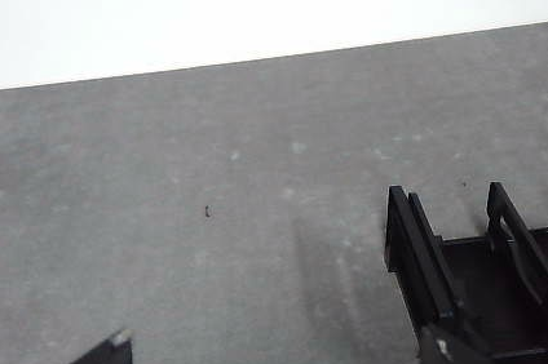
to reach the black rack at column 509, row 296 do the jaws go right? yes
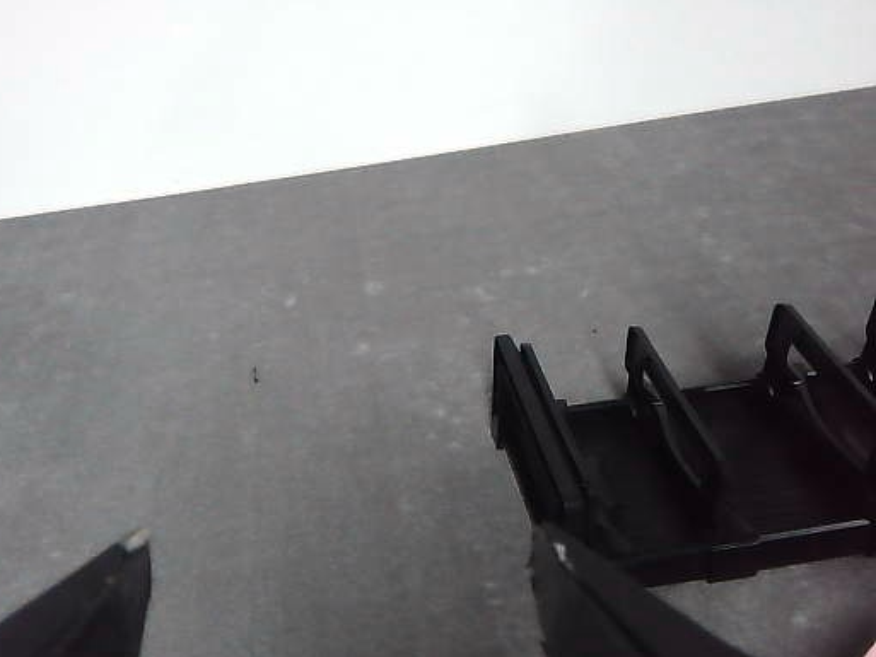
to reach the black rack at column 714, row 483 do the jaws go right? yes
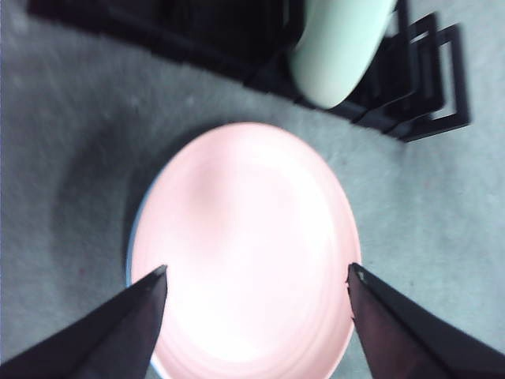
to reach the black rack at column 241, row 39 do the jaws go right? no
